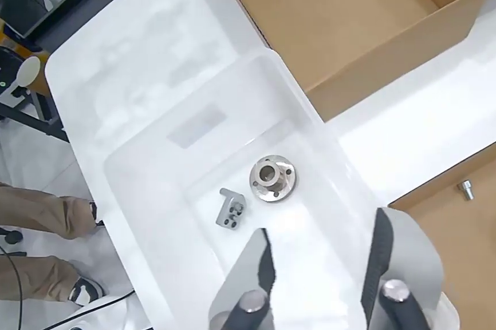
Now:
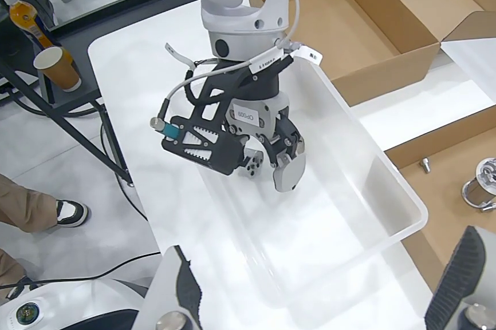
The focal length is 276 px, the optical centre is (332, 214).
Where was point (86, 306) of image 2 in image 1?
[125, 324]
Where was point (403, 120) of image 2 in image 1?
[433, 118]
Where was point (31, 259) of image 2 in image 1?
[83, 259]
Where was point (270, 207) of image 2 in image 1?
hidden
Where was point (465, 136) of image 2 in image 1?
out of view
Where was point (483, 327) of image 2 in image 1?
on the gripper
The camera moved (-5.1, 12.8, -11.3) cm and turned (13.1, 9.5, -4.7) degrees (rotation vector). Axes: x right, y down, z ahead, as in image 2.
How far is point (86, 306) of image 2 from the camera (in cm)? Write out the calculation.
Match in image 1: (125, 324)
Lens distortion: too large to triangulate
Depth by eye ≈ 56.4 cm
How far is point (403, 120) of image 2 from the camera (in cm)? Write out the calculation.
Match in image 1: (433, 118)
Lens distortion: small
Corrected for the turn = (433, 118) rotated by (-13.1, -9.5, 4.7) degrees = (384, 193)
Disparity in y = 193 - 120 = 73 px
Pixels from centre = 193 - 214 = -21 px
Depth = (focal length · move down - pixels from centre · move ahead) / disparity = (276 · 12.8 - (-21) · (-11.3)) / 73 = (3532.8 - 237.3) / 73 = 3295.5 / 73 = 45.1 cm
